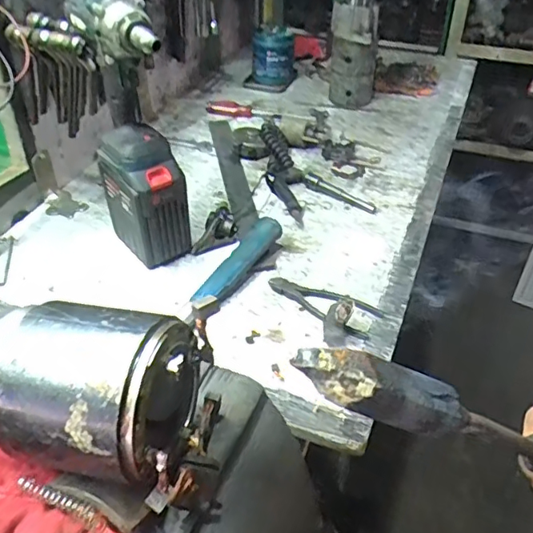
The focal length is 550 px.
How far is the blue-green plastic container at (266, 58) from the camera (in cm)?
118.2
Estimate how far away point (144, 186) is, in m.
0.692
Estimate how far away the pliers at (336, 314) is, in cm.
69.6
